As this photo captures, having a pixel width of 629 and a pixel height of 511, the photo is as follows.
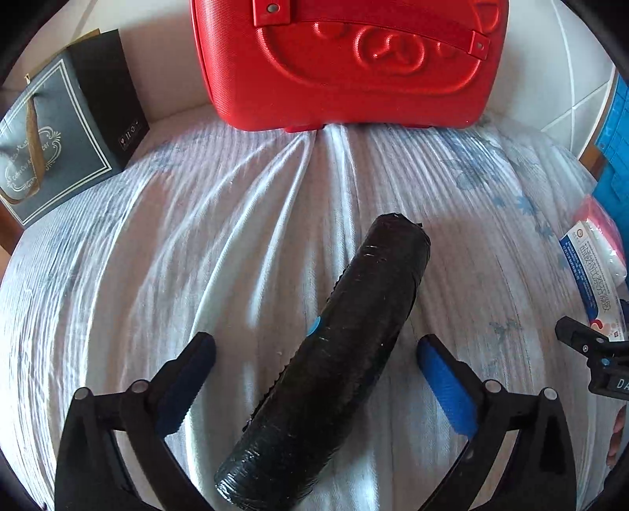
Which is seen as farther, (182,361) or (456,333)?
(456,333)

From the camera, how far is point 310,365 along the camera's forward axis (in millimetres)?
81

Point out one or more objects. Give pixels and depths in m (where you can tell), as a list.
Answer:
- dark gift bag (66, 125)
- medicine box (590, 275)
- black wrapped roll (338, 353): 0.084 m
- closed red case (346, 58): 0.126 m

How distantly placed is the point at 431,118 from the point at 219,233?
0.22 m

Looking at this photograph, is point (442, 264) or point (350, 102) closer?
point (442, 264)

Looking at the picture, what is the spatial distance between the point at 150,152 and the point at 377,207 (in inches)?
9.66

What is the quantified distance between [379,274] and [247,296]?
0.07 m

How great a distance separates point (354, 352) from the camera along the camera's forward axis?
0.08 metres

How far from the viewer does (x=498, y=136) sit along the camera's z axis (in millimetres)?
240

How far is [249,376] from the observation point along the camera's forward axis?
0.323ft

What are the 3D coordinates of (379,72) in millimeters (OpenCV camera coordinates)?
(51, -150, 138)

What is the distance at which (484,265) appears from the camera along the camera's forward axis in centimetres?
13.0

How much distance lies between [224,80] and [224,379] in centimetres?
18.8

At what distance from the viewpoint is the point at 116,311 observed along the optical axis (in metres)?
0.11

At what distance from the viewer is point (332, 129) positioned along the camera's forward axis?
0.20 meters

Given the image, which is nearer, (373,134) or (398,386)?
(398,386)

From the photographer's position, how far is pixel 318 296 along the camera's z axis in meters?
0.12

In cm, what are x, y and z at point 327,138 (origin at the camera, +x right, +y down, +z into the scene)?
(1.2, -11.1, 19.1)
